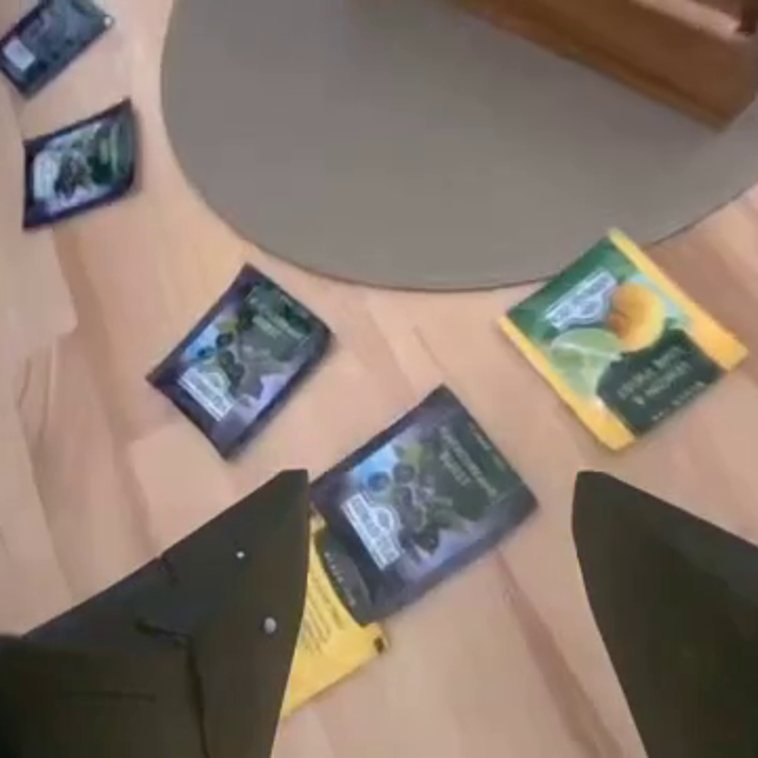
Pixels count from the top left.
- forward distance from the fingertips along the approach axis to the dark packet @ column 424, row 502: 146 mm
